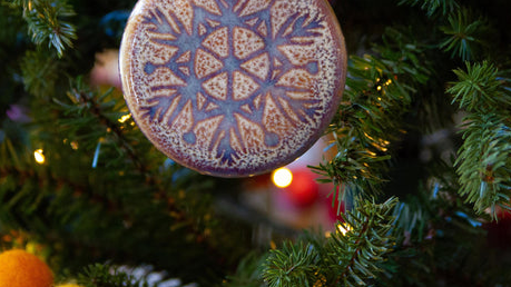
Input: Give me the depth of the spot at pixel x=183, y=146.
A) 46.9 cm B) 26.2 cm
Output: B
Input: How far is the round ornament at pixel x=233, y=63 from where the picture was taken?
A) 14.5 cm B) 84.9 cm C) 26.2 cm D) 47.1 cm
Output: C
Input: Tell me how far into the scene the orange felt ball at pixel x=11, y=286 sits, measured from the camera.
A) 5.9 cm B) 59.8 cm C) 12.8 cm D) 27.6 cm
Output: D
